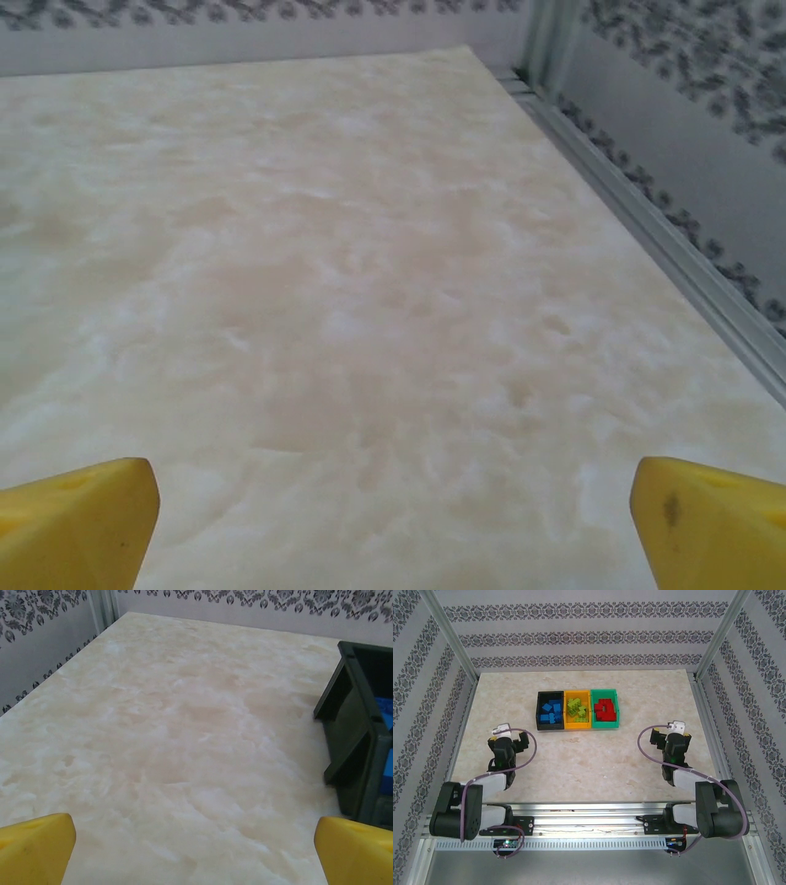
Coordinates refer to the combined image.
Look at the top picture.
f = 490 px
Question: How far past the fingertips, in the pointing direction, is the metal rail at x=663, y=234? Use inches. Answer in JSON.
Answer: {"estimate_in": 10.4}

Question: Which side of the fingers is the metal rail at x=663, y=234 on, and how far over? Use inches. Answer in JSON. Positive means left.
Answer: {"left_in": -7.7}

